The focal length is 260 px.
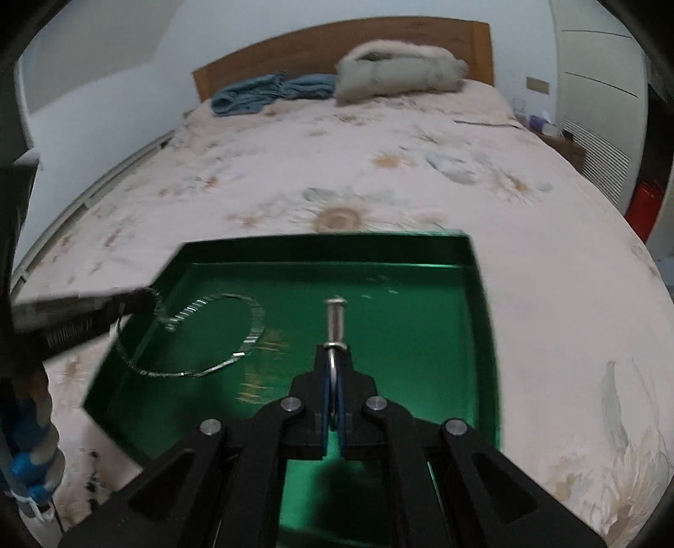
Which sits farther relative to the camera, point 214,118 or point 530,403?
point 214,118

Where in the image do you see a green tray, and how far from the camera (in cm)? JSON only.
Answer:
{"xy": [476, 295], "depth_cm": 16.3}

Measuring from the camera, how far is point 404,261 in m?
0.219

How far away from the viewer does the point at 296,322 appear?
200mm

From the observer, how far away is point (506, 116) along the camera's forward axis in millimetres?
623

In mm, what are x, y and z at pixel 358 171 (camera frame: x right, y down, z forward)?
(39, -174, 374)

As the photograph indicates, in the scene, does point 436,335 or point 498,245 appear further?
point 498,245

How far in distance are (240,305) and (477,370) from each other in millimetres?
197

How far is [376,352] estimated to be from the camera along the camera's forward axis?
0.170m

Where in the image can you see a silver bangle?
(334,321)

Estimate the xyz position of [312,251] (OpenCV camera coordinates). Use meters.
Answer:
(-0.020, -0.029, 0.235)

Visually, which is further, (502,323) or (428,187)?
(428,187)

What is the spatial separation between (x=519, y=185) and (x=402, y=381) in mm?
352

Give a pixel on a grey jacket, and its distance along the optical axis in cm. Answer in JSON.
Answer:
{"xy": [400, 69], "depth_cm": 70.3}

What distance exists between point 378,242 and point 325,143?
417mm

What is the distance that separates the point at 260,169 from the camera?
1.532 ft

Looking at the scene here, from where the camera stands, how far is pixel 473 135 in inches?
18.72

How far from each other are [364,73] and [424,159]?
2.298ft

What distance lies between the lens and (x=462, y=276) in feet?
0.646

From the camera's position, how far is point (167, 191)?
542 mm
